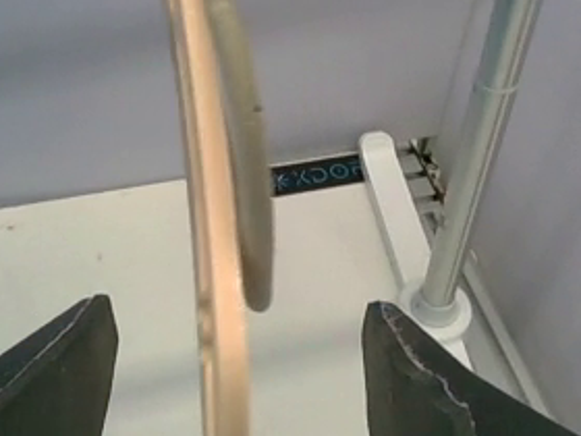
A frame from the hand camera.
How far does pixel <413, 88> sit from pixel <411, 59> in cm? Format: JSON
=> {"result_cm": 3.5}
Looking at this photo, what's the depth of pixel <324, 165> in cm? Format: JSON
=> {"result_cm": 73.1}
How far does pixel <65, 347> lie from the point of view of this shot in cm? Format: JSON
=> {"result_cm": 11.7}
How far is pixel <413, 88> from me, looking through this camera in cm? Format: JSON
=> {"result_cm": 71.3}
